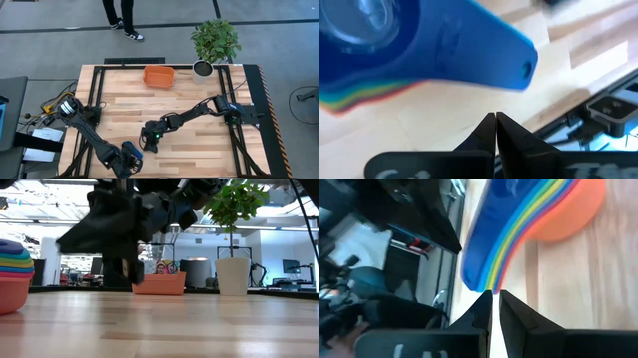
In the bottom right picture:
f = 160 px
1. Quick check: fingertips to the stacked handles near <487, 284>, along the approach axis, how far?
2.5cm.
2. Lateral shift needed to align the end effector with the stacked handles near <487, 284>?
0.5cm left.
